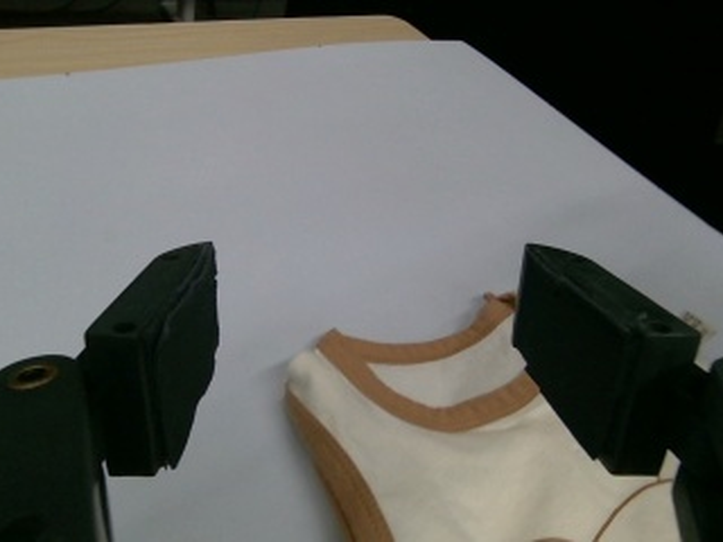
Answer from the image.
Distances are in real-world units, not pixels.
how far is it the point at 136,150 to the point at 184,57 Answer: 0.152 m
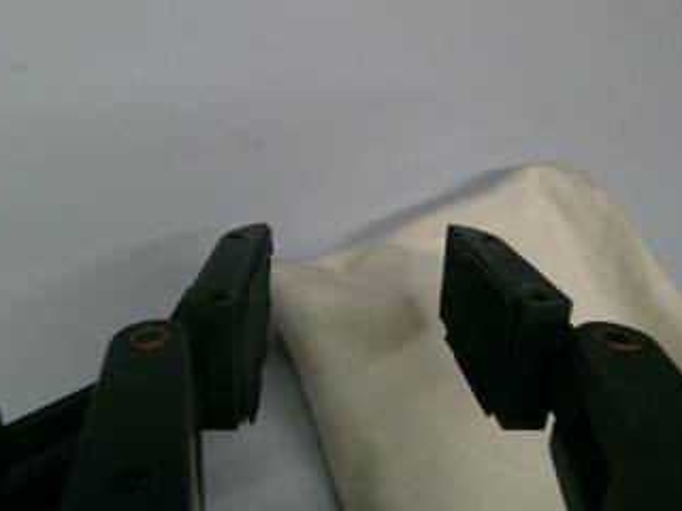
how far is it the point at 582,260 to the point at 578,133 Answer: 0.066 m
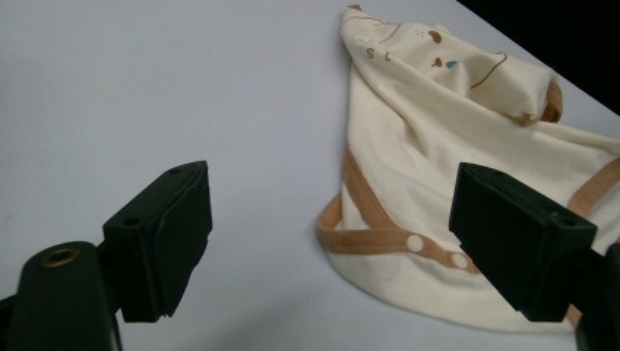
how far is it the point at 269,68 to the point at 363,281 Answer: 0.176 m
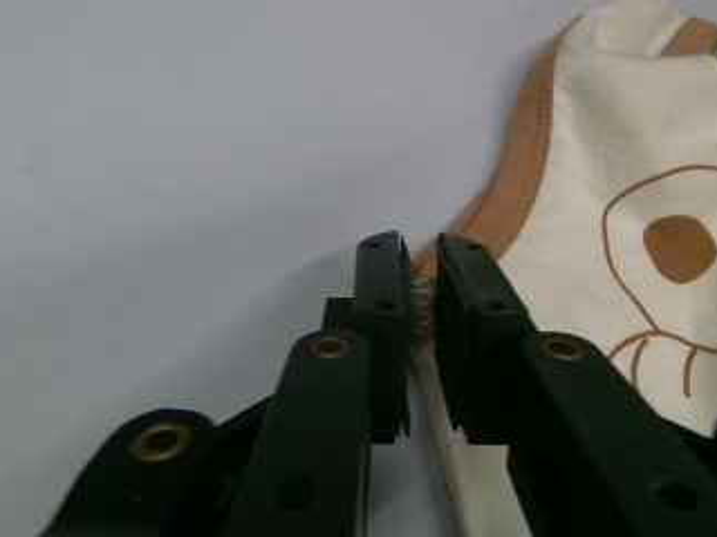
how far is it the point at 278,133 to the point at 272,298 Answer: 0.047 m
